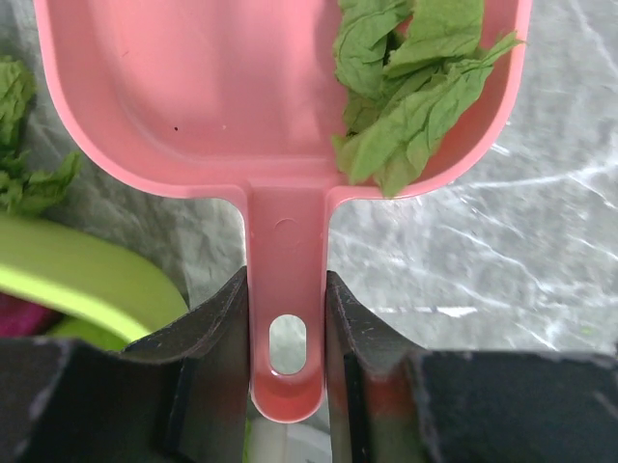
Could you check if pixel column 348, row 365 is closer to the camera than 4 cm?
No.
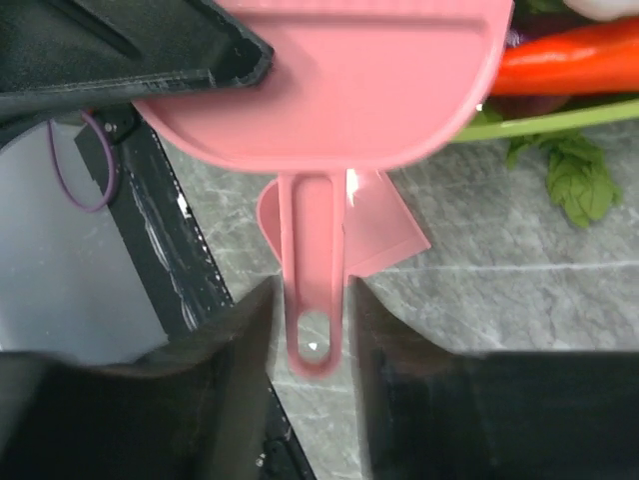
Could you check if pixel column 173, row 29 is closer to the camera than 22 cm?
Yes.
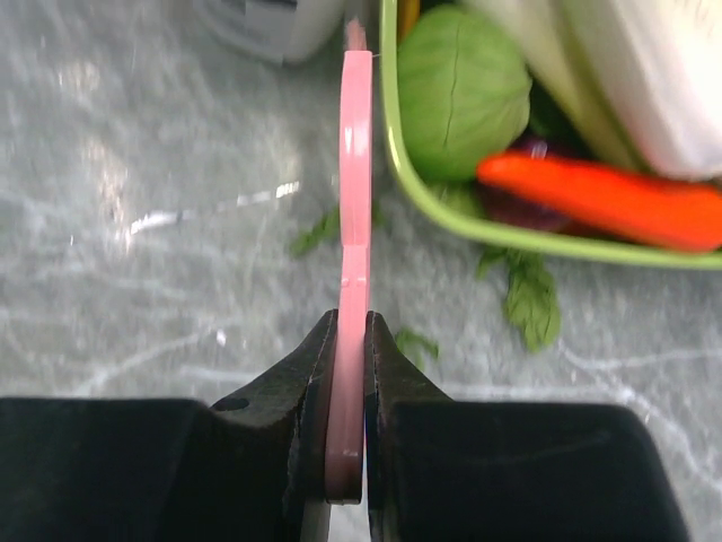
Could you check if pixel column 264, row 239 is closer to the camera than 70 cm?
Yes.
